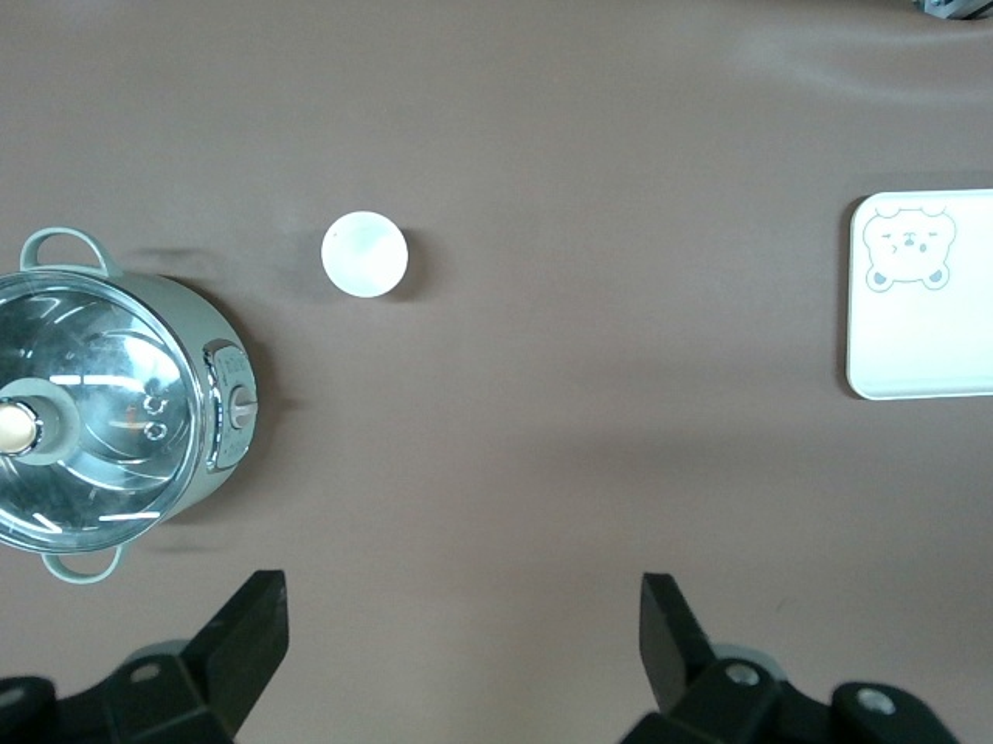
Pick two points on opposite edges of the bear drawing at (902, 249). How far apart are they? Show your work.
Real size ≈ 9.1 cm
Edges: (868, 252), (951, 247)
Apparent size = √((951 − 868)² + (252 − 247)²) = 83 px
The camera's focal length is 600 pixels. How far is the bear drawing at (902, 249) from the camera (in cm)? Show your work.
Distance from the camera = focal length × real size / apparent size = 600 × 9.1 / 83 = 65.8 cm
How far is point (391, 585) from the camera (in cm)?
66.4
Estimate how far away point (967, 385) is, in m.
0.659
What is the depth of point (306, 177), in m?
0.612
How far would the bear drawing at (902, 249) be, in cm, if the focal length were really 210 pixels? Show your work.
Distance from the camera = focal length × real size / apparent size = 210 × 9.1 / 83 = 23.0 cm
